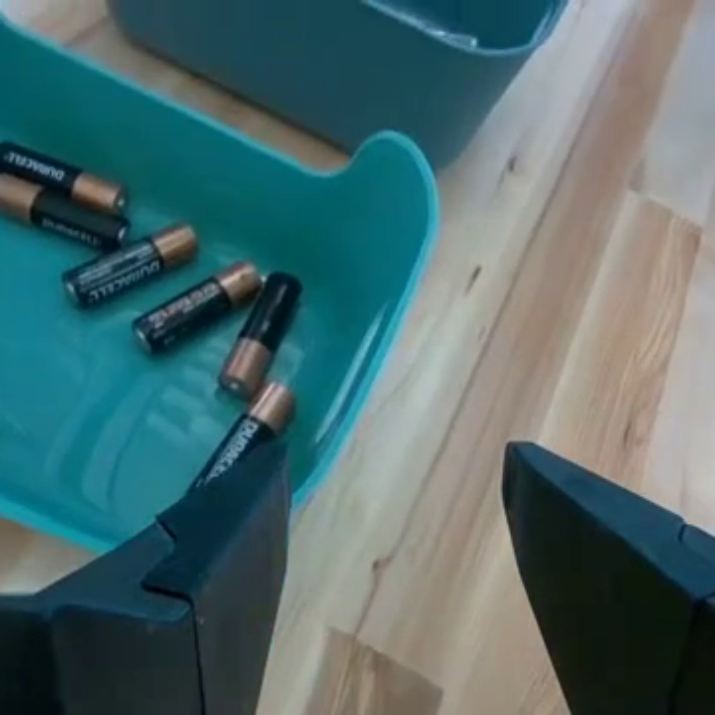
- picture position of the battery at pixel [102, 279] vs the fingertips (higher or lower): Higher.
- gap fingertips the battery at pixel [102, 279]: 15.5cm.
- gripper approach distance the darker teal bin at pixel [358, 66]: 17.6cm.
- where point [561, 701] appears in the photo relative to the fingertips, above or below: Below.
